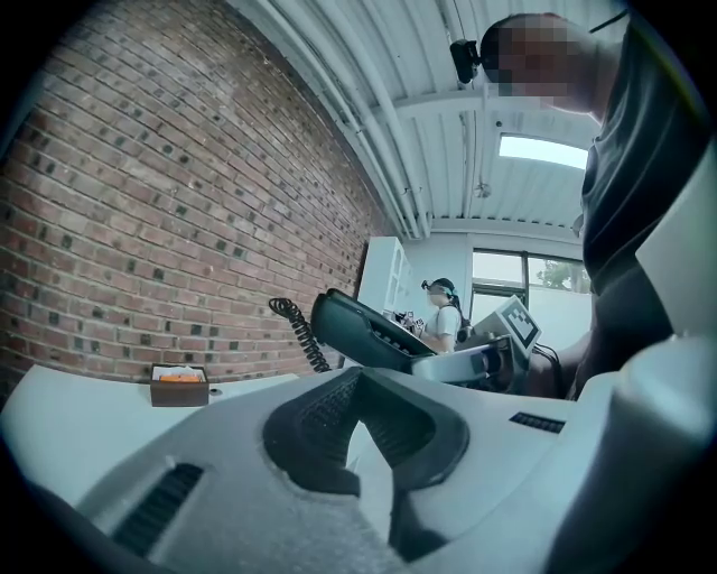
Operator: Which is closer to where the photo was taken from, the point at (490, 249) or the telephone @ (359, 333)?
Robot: The telephone @ (359, 333) sits closer.
